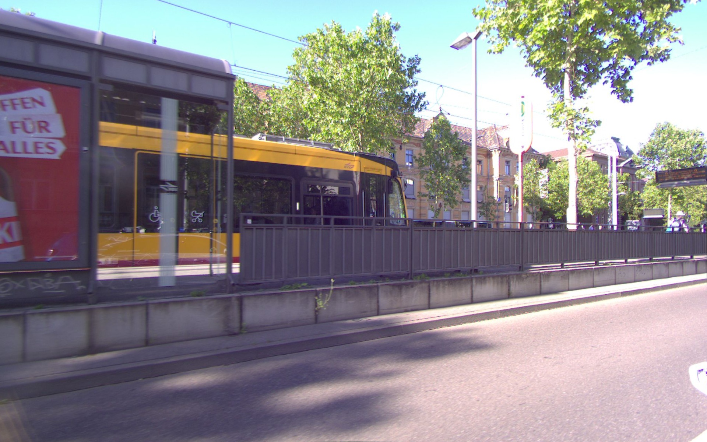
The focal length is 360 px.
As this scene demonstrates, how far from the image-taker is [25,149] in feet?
11.5

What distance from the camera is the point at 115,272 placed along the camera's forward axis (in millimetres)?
4753

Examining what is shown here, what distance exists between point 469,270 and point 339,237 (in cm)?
260

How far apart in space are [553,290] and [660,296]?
91.7 inches

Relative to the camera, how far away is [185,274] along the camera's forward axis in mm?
4851

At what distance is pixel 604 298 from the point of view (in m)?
7.09

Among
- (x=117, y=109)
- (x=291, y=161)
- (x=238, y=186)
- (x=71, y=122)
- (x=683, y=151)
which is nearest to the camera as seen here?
(x=71, y=122)

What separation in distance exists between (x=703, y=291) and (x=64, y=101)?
468 inches

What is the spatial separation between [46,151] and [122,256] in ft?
12.7

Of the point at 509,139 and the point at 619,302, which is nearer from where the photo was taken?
the point at 619,302

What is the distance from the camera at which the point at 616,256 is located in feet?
31.6

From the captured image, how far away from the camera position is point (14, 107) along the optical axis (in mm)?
3441

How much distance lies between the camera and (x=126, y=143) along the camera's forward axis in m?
7.04

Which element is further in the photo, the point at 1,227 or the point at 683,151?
the point at 683,151

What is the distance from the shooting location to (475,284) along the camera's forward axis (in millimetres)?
6510

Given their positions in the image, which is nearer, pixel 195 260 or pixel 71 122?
pixel 71 122

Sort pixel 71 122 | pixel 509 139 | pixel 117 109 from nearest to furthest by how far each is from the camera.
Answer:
pixel 71 122 → pixel 117 109 → pixel 509 139

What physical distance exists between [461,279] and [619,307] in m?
2.82

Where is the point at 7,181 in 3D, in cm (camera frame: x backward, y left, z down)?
(-344, 331, -39)

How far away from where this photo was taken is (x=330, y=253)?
5154mm

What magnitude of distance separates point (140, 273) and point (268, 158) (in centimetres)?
429

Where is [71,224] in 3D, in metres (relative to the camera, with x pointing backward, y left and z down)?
(-3.68, 2.89, 0.01)

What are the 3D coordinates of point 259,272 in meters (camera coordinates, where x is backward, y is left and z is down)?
(-4.63, 1.24, 0.60)
